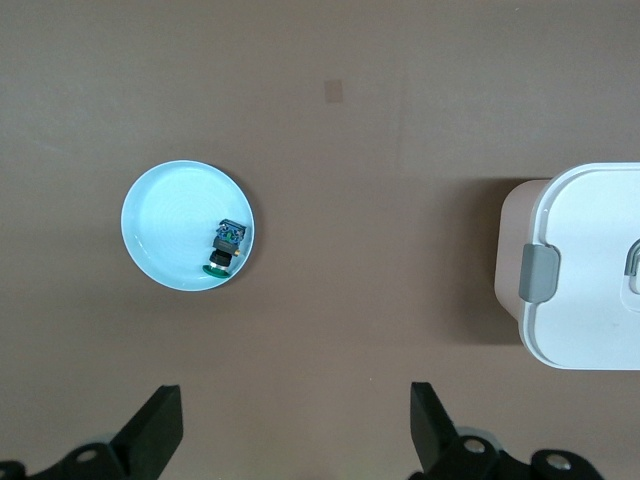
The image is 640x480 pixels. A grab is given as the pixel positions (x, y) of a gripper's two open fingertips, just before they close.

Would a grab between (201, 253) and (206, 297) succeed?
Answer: Yes

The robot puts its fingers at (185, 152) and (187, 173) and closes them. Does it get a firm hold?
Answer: Yes

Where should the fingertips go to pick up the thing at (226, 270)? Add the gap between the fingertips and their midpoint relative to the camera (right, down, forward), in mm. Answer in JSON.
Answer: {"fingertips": [[203, 253], [222, 289]], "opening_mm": 59, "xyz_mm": [-160, 40, 561]}

